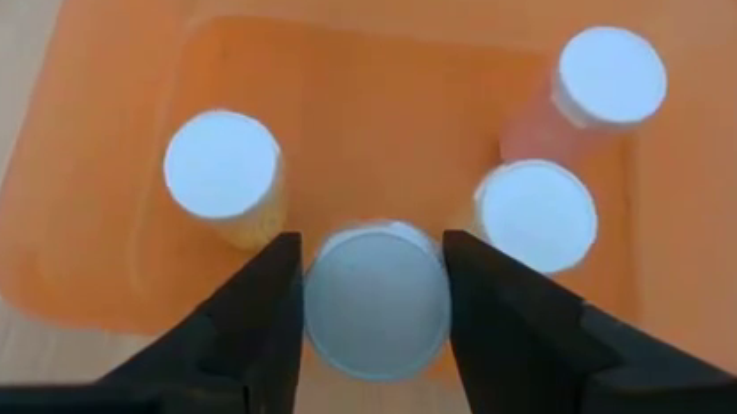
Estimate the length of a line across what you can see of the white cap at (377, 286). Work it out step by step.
Real size ≈ 2.5 cm
Edges: (377, 224), (377, 379)
Size in pixels = 379 − 224 = 155 px
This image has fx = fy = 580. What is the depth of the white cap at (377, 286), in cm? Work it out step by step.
Depth = focal length × real size / size in pixels = 580 × 2.5 / 155 = 9.4 cm
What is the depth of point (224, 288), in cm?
8.1
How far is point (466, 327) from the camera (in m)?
0.092
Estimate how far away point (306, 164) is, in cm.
19.7
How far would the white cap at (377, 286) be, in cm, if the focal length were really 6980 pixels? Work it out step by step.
Depth = focal length × real size / size in pixels = 6980 × 2.5 / 155 = 112.6 cm
